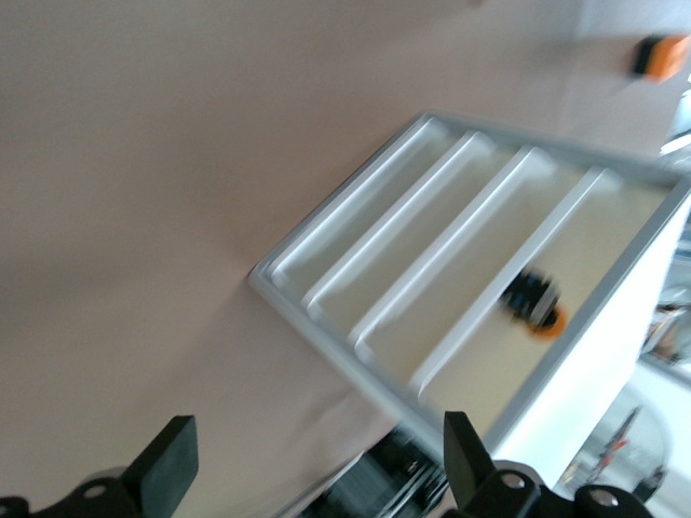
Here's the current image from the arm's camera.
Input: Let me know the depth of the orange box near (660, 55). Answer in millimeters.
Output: 801 mm.
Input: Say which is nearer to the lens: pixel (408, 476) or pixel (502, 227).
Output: Pixel (502, 227).
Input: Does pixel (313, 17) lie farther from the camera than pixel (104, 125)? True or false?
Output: True.
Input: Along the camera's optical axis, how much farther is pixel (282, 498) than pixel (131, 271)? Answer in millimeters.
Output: 322 mm.
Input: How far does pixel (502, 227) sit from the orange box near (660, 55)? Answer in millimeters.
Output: 729 mm.
